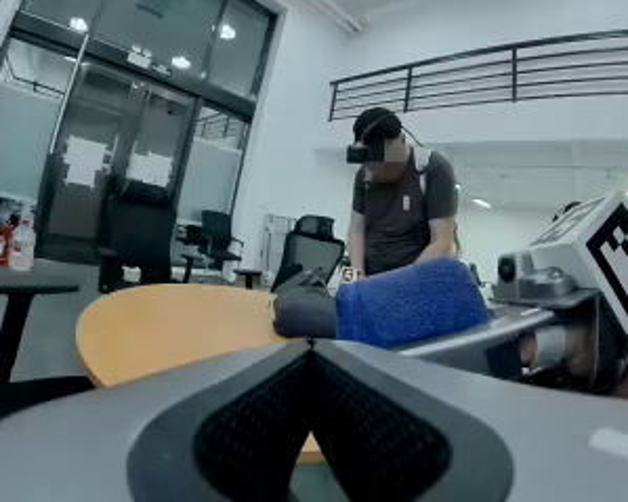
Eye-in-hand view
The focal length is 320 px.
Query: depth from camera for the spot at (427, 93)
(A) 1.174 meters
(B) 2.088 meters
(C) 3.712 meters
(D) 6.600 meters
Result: C
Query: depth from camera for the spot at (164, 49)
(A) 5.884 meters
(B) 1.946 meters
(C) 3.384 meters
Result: C
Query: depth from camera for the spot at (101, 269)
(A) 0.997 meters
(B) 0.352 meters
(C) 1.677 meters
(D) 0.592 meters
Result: C
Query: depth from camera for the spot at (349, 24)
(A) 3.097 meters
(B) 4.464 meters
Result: B
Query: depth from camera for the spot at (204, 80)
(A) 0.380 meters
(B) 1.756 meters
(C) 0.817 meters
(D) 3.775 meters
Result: D
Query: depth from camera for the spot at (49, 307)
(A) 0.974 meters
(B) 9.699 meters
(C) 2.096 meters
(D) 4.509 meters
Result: C
